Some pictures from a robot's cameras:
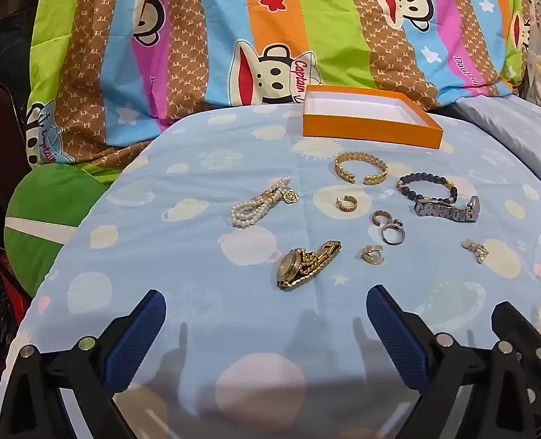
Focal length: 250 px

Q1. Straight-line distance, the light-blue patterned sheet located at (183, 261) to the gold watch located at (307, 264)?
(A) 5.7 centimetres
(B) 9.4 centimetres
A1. (B)

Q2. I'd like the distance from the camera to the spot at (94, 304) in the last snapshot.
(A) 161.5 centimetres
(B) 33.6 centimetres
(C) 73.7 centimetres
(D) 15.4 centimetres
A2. (D)

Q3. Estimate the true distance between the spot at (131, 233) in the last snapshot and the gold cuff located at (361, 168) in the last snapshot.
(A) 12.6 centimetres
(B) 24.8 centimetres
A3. (B)

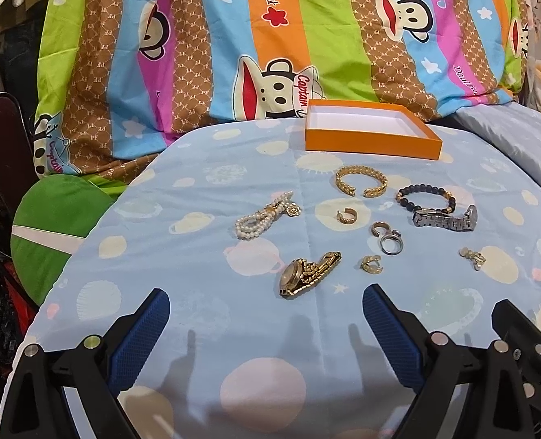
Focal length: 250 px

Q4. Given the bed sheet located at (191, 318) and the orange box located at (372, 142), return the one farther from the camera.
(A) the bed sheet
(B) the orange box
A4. (B)

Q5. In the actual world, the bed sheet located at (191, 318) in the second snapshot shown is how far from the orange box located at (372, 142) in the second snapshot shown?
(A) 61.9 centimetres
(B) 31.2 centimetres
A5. (B)

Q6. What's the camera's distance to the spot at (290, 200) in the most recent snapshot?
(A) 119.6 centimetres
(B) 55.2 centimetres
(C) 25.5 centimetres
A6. (C)

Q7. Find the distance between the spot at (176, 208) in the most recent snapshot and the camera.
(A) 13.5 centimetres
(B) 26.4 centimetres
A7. (B)

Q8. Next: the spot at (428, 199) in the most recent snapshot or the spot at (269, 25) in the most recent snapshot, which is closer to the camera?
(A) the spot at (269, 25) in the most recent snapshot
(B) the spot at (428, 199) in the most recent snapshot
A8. (B)

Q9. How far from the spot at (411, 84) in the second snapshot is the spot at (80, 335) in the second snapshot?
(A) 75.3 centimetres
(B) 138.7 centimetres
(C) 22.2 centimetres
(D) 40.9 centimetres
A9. (A)

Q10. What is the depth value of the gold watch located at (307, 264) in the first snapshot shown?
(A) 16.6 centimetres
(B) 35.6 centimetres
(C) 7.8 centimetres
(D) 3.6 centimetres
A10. (A)

